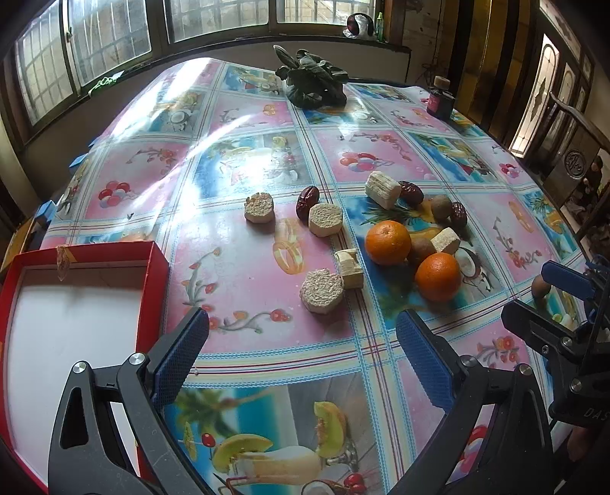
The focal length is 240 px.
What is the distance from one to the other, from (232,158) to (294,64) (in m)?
0.26

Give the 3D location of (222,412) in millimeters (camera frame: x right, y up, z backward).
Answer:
(-47, -96, -107)

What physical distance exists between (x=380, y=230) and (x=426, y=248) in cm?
3.9

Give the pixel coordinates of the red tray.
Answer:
(76, 259)

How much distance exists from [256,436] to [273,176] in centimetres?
22.3

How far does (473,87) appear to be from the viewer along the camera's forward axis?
2.623ft

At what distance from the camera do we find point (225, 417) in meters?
0.11

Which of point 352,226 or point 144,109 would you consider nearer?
point 352,226

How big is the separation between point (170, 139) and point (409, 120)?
395mm

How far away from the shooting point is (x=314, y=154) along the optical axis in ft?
0.83

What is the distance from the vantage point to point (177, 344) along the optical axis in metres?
0.08

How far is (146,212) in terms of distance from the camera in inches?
8.11

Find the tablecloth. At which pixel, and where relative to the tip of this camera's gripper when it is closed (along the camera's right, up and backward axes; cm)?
(244, 267), offset (-4.2, 2.1, -3.8)

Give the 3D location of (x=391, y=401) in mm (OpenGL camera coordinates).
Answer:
(53, -91, -111)

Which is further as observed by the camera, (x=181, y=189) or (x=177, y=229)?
(x=181, y=189)

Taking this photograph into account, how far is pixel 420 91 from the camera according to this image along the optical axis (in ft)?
1.57

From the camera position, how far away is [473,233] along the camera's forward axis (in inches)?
7.49

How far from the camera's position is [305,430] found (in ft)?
0.34

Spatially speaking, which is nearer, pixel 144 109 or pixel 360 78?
pixel 144 109
